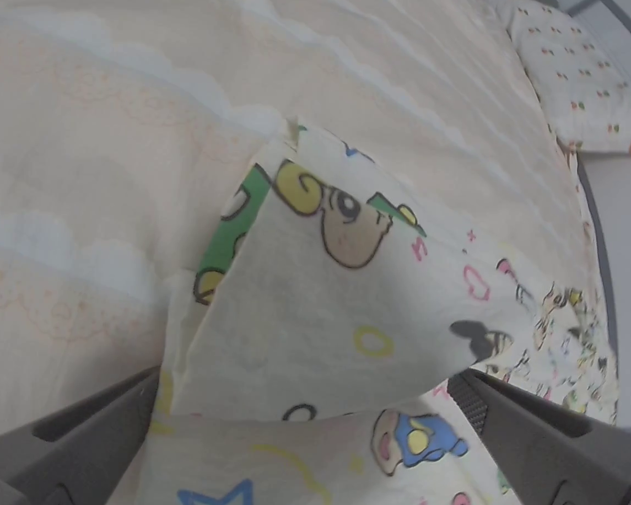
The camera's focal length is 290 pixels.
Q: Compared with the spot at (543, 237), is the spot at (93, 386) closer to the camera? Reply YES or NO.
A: YES
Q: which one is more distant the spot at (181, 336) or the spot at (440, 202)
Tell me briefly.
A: Looks like the spot at (440, 202).
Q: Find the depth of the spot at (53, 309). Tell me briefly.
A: Approximately 6.5 cm.
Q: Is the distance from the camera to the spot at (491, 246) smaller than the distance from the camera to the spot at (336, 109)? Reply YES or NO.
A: NO
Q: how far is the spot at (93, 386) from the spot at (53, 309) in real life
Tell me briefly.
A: Roughly 2.6 cm in a straight line.
